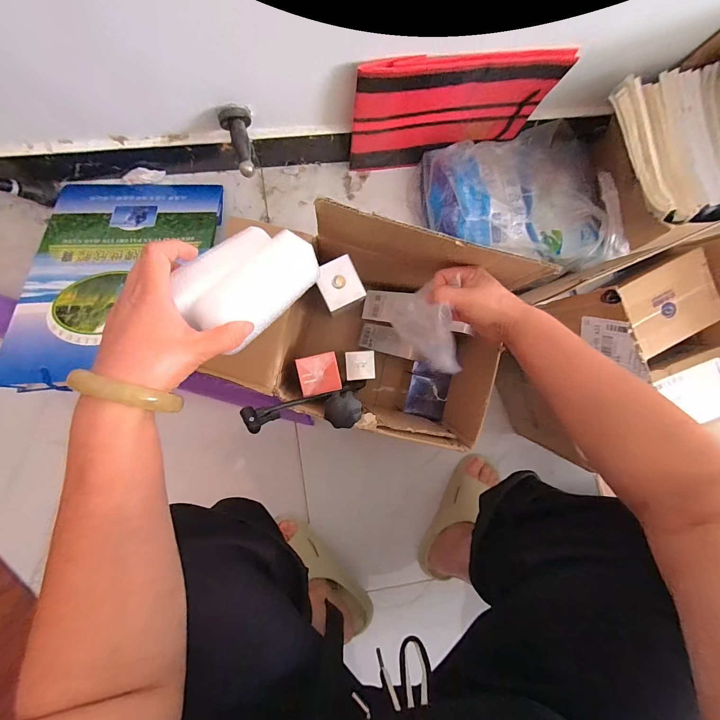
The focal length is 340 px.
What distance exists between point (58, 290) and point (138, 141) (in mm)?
242

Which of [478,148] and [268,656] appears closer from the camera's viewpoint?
[268,656]

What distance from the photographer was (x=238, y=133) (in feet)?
1.512

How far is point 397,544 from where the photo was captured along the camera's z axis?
64.7 centimetres

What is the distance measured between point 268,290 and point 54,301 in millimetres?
378

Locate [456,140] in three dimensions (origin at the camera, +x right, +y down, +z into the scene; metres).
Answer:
(0.156, -0.356, 0.553)

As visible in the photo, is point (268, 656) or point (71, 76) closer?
point (268, 656)

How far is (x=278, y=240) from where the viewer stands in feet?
0.981

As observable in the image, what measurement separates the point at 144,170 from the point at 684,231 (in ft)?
2.636

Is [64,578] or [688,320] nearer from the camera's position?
[64,578]

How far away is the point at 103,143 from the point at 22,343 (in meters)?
0.302

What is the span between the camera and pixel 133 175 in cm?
54.7

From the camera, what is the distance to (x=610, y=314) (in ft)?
1.240

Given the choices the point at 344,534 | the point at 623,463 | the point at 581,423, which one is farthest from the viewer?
the point at 344,534

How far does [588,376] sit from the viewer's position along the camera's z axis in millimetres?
290

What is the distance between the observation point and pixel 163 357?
0.242 m

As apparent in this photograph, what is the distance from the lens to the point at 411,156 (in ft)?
1.941

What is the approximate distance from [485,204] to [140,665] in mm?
647

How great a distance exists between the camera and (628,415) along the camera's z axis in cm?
26.3

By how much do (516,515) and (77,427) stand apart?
44.9 cm

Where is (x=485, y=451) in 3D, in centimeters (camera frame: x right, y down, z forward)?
(24.7, 18.0, 67.2)

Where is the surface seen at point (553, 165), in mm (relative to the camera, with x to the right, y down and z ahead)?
(333, -334, 586)

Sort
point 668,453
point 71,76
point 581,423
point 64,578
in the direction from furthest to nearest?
point 71,76 > point 581,423 > point 668,453 > point 64,578
